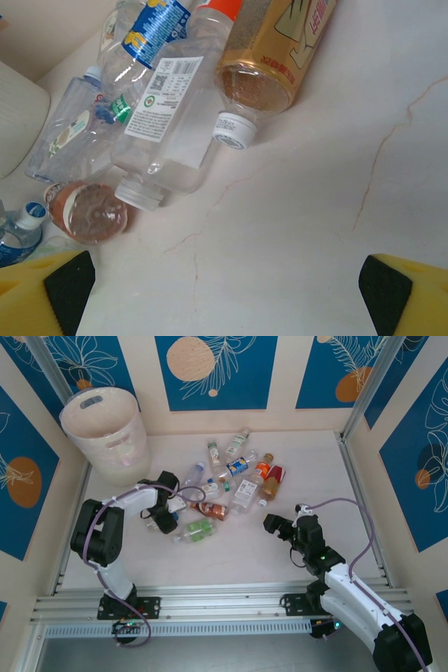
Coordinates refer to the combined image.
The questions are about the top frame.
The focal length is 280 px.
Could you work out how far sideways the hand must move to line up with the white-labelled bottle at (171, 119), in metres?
left by 0.044 metres
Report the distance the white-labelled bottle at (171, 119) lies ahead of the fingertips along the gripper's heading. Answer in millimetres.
148 millimetres
